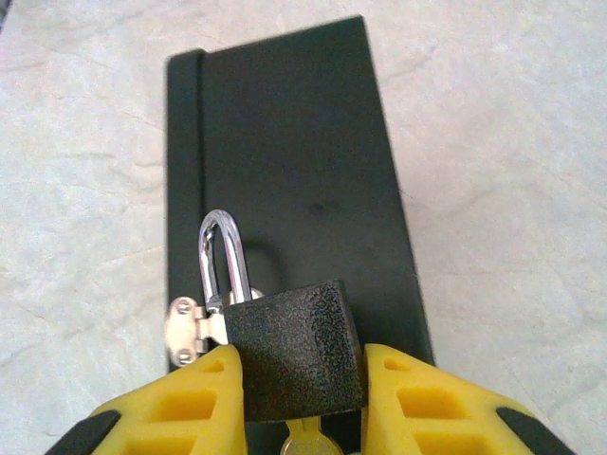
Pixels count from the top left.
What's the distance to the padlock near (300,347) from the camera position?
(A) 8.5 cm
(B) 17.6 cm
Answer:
A
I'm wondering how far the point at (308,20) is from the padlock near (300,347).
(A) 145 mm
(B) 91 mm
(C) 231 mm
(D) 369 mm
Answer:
D
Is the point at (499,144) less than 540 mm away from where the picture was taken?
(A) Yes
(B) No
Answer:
A
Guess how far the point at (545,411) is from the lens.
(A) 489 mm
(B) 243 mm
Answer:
B
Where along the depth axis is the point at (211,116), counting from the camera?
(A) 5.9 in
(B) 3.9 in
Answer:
A
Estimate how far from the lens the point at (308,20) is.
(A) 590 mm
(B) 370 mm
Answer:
B
